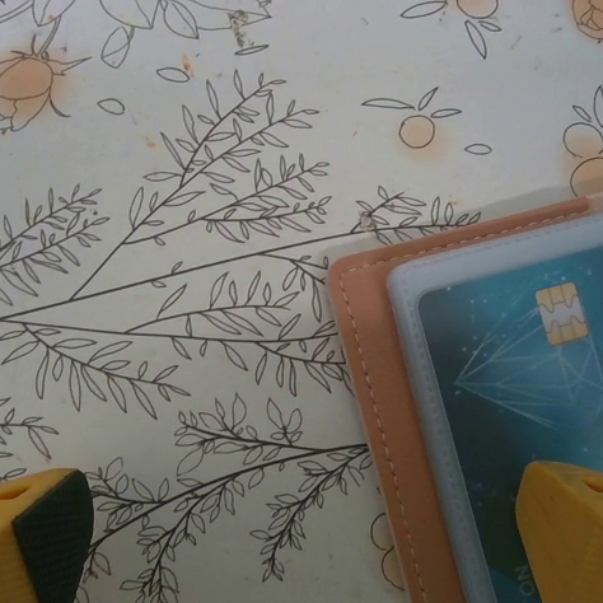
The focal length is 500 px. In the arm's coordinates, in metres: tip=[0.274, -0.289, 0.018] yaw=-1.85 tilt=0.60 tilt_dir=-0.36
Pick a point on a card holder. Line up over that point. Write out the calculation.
Card holder: at (358, 279)
Going straight down, the gripper lands at: (299, 481)
Error right in the picture ~ 0.013 m
Error up in the picture ~ 0.042 m
Picture right, in the arm's axes = (cos(yaw), sin(yaw)) = (cos(-1.85), sin(-1.85)) = (-0.276, -0.961)
Picture up, in the arm's axes = (-sin(yaw), cos(yaw)) = (0.961, -0.276)
Move = error right * picture right + error up * picture up = 0.013 * (-0.276, -0.961) + 0.042 * (0.961, -0.276) = (0.037, -0.024) m
Target = tip + move = (0.274, -0.289) + (0.037, -0.024) = (0.311, -0.313) m
Length of the move = sqrt(0.037**2 + (-0.024)**2) = 0.044 m
Lined up to begin with (within 0.02 m)? 0.044 >= 0.02, so no
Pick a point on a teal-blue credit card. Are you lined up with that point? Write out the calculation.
Teal-blue credit card: at (568, 359)
Going straight down, the gripper lands at: (299, 481)
Error right in the picture ~ 0.053 m
Error up in the picture ~ 0.023 m
Picture right, in the arm's axes = (cos(yaw), sin(yaw)) = (cos(-1.85), sin(-1.85)) = (-0.276, -0.961)
Picture up, in the arm's axes = (-sin(yaw), cos(yaw)) = (0.961, -0.276)
Move = error right * picture right + error up * picture up = 0.053 * (-0.276, -0.961) + 0.023 * (0.961, -0.276) = (0.007, -0.057) m
Target = tip + move = (0.274, -0.289) + (0.007, -0.057) = (0.281, -0.346) m
Length of the move = sqrt(0.007**2 + (-0.057)**2) = 0.057 m
Lined up (within 0.02 m)? 0.057 >= 0.02, so no
